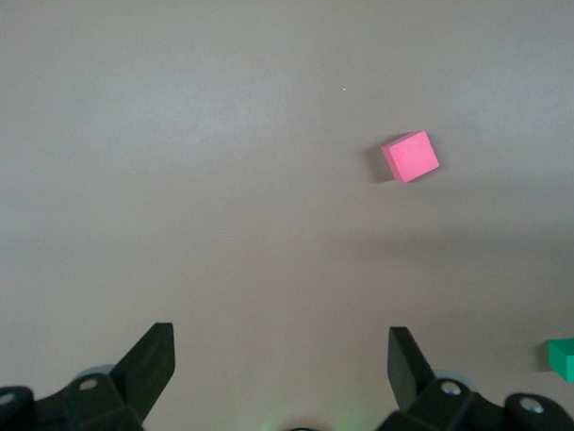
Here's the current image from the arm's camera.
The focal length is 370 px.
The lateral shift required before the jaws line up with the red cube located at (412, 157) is 17.2 centimeters right.
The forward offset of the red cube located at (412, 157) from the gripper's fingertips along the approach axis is 39.6 centimeters.
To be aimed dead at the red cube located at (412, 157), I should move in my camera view up.
